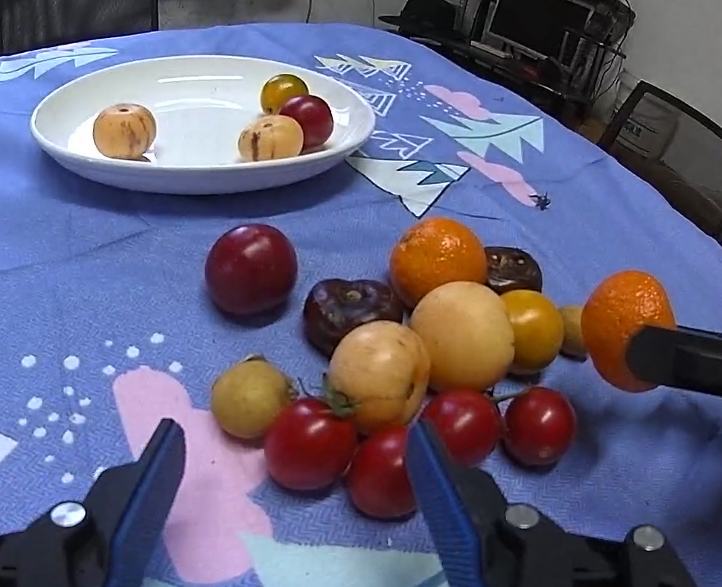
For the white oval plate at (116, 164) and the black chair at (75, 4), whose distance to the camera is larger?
The black chair.
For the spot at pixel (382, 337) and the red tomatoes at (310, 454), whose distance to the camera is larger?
The spot at pixel (382, 337).
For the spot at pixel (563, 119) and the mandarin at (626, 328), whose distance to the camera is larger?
The spot at pixel (563, 119).
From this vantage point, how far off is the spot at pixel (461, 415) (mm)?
About 154 mm.
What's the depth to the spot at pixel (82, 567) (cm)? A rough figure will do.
About 6 cm.
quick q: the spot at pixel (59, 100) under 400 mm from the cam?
Yes.
